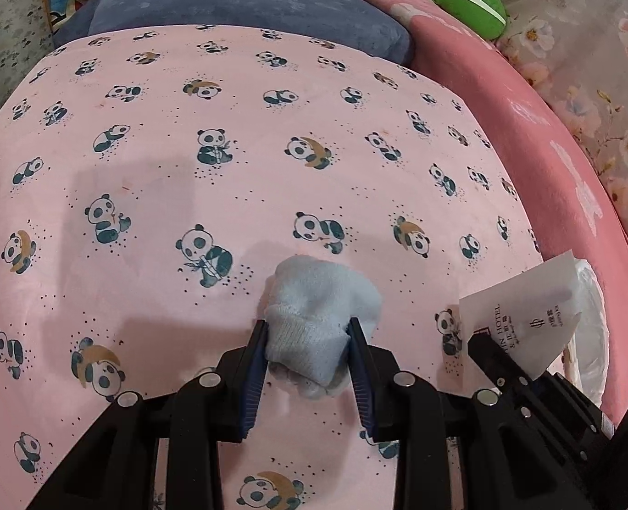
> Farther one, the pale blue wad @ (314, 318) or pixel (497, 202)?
pixel (497, 202)
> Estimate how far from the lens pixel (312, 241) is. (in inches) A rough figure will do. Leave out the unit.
7
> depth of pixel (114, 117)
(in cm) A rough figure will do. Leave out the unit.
17
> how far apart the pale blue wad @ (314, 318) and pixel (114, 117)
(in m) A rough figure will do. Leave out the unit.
0.22
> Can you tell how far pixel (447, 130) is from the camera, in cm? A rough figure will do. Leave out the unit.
30
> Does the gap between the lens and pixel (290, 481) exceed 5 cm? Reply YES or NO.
YES.
